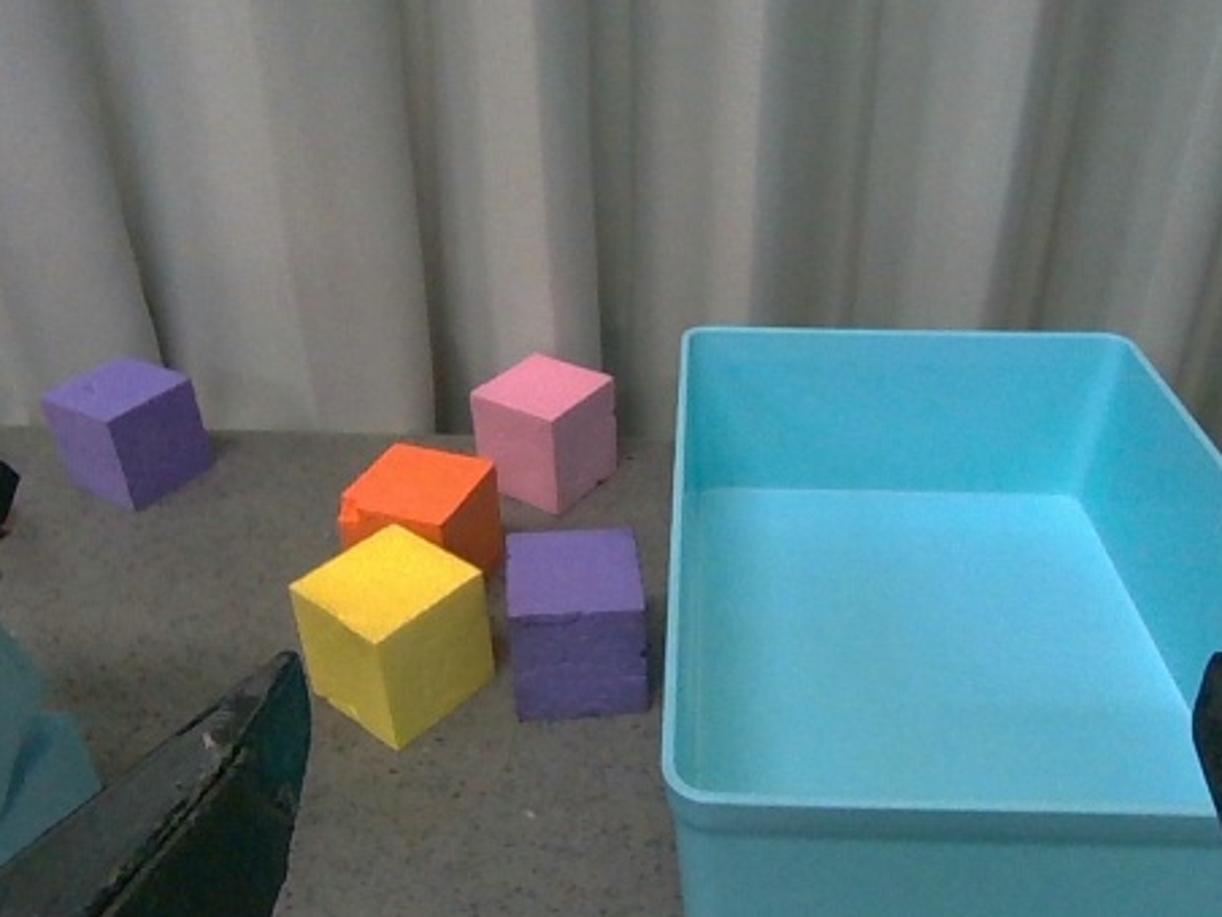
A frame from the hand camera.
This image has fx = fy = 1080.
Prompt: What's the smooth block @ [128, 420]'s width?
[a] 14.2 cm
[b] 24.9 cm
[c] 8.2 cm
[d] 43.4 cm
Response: [c] 8.2 cm

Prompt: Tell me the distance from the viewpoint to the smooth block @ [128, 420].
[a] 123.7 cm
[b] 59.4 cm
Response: [b] 59.4 cm

